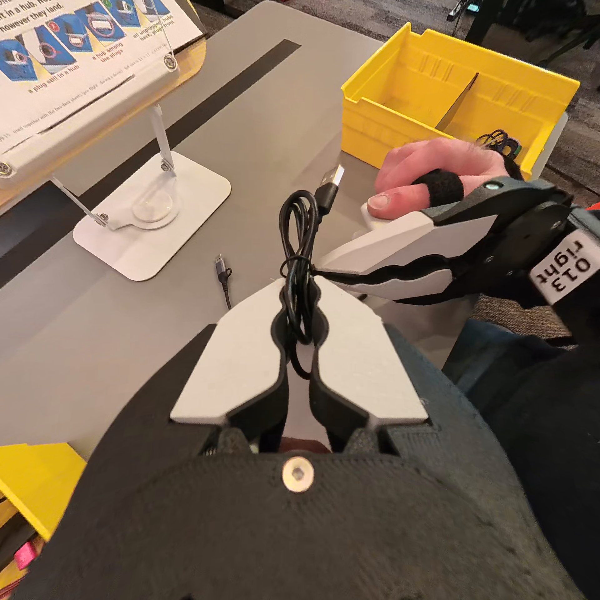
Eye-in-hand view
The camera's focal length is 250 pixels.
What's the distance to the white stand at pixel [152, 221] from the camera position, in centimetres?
Roughly 39.8 centimetres from the viewpoint.

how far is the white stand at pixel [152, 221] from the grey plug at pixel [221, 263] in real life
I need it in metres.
The distance is about 0.140 metres.

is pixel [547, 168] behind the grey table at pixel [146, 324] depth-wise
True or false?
True

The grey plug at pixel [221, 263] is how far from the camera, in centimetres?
I'd say 36.9 centimetres.

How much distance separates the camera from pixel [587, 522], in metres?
0.179 metres, roughly.

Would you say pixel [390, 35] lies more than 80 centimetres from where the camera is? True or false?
True

